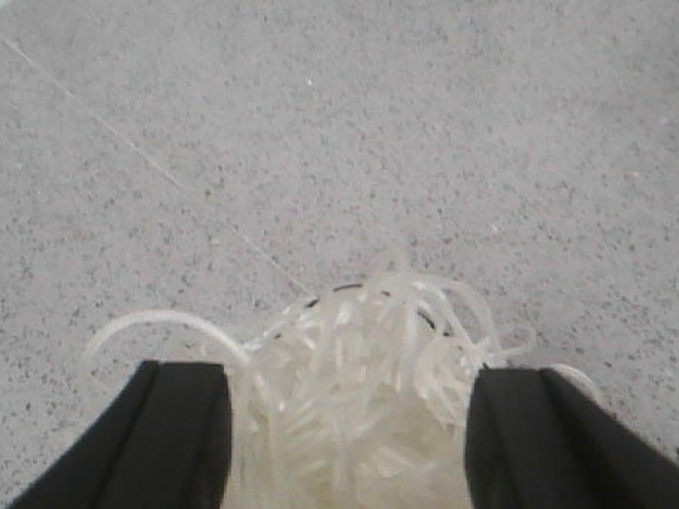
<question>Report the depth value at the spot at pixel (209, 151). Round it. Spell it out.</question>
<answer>Thirty-six centimetres</answer>
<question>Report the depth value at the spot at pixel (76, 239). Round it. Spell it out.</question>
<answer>Thirty-four centimetres</answer>
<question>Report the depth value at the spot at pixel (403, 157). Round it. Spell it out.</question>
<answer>Thirty-five centimetres</answer>
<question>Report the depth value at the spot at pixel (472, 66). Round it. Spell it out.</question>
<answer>Thirty-nine centimetres</answer>
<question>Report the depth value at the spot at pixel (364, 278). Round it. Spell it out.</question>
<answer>Thirty-one centimetres</answer>
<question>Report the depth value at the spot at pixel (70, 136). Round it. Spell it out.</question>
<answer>Thirty-eight centimetres</answer>
